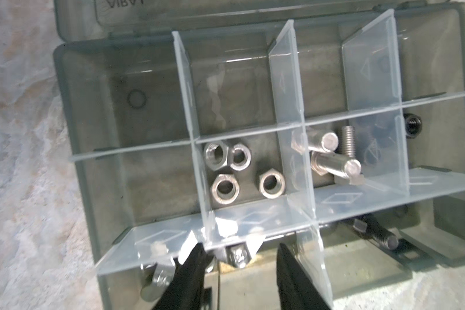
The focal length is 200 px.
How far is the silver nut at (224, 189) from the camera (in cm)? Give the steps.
Actual size ≈ 2.6 cm
Edge pixels: (218, 202), (232, 175)
Apparent size = √((232 − 218)² + (202 − 175)²) = 30 px
Depth = focal length × actual size / apparent size = 200 × 2.6 / 30 = 17.3 cm
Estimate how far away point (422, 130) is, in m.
0.198
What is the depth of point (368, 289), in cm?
15.1
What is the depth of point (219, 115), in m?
0.177
